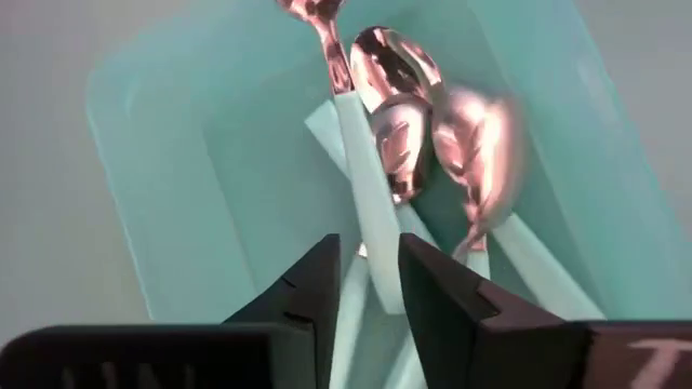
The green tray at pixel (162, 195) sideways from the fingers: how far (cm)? It comes to 13 centimetres left.
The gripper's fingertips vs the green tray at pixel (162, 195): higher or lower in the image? The gripper's fingertips are lower in the image.
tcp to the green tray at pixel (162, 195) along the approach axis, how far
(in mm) Something like 114 millimetres.
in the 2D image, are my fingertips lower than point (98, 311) No.
